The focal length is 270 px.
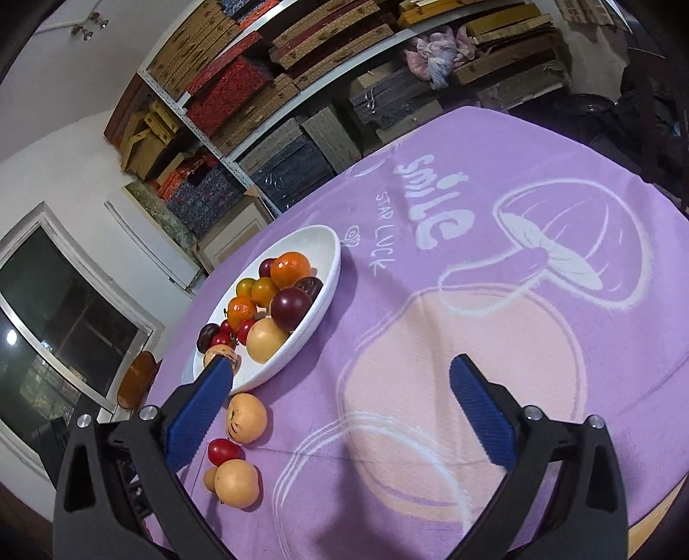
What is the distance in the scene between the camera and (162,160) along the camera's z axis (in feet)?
4.355

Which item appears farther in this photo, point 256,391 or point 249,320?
point 249,320

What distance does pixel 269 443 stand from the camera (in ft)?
0.628

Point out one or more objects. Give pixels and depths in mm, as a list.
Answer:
- purple tablecloth [495, 280]: 168 mm
- white plate [329, 275]: 239 mm
- striped pale fruit [246, 418]: 190 mm
- peach-coloured fruit [236, 483]: 147 mm
- cherry tomato [222, 449]: 182 mm

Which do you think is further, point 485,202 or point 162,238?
point 162,238

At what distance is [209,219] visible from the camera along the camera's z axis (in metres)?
1.559

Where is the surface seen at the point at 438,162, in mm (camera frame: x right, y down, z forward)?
(147, -182, 347)

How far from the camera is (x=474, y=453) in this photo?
103 millimetres

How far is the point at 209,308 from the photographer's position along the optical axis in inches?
22.74

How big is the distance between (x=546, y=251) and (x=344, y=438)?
0.197 meters

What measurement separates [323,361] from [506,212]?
21.2 cm

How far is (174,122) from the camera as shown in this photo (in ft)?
3.700

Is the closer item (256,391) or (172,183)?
(256,391)

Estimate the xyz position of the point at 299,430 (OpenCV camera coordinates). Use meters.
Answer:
(-0.033, 0.117, 0.185)

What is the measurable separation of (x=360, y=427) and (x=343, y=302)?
0.131 m

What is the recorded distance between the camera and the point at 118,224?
1172 millimetres

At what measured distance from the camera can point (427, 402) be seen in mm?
143

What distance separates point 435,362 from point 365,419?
0.195ft
